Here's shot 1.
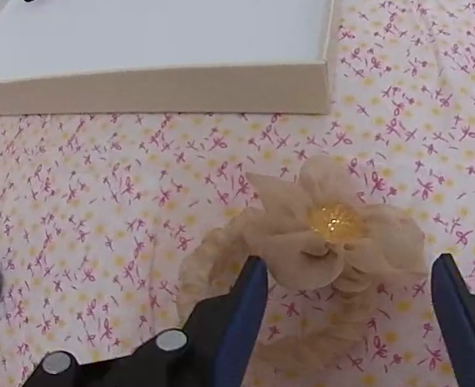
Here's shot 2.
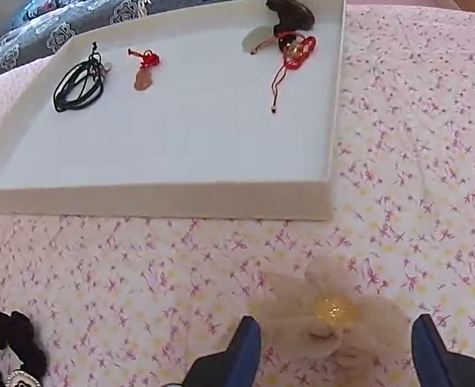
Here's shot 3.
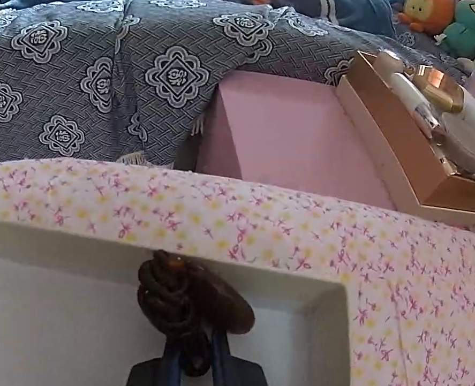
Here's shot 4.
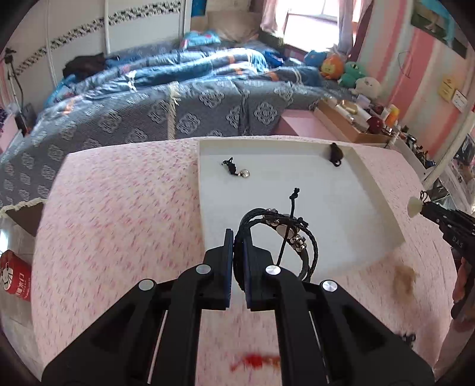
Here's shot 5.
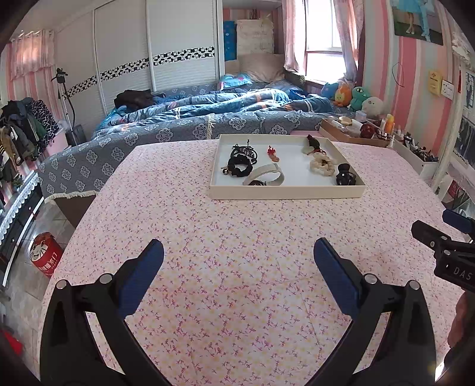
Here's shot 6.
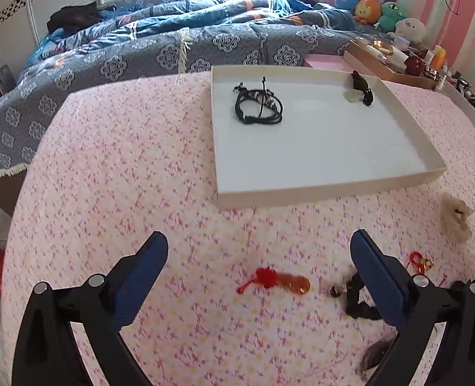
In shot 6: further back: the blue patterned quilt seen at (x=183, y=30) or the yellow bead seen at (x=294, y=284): the blue patterned quilt
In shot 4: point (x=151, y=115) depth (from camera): 502mm
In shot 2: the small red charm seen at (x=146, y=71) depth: 347mm
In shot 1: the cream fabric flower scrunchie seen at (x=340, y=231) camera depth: 130mm
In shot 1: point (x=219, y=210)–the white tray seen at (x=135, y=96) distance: 71mm
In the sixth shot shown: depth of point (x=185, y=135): 285mm
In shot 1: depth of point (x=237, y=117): 190mm
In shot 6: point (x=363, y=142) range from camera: 291mm
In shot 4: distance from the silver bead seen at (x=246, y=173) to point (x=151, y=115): 412mm
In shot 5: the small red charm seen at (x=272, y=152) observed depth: 476mm
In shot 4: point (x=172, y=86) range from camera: 553mm
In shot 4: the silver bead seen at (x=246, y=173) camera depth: 290mm
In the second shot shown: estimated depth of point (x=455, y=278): 159mm
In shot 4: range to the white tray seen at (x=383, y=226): 263mm
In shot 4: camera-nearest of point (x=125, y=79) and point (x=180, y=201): point (x=180, y=201)
